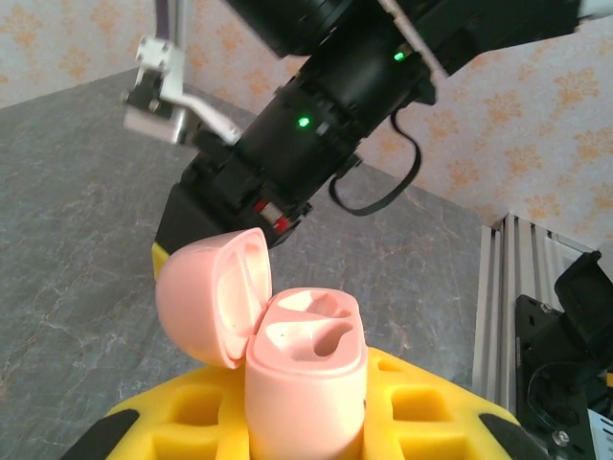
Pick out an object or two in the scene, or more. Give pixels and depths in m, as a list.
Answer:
- pink charging case [306,383]: 0.053 m

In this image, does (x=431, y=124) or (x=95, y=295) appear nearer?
(x=95, y=295)

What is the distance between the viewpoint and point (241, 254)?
0.077 metres

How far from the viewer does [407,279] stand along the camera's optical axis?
18.87 inches

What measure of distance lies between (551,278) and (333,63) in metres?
0.529

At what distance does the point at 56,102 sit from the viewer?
574 millimetres

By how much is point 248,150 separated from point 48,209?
1.080ft

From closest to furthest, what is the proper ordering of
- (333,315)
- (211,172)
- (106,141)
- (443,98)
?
1. (333,315)
2. (211,172)
3. (106,141)
4. (443,98)

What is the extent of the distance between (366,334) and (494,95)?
43.6 centimetres

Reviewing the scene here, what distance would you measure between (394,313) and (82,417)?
313 millimetres

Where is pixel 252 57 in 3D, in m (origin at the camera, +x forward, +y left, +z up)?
(0.717, 0.095, 0.332)

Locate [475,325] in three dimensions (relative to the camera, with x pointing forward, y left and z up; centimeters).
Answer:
(45.0, -20.9, -11.4)

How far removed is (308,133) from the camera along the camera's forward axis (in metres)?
0.201

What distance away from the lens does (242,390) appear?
0.222 feet

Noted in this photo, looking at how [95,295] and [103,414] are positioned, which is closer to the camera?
[103,414]

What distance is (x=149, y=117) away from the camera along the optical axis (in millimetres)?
221

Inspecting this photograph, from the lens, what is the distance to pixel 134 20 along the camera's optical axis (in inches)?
26.65

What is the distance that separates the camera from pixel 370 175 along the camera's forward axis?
25.38 inches
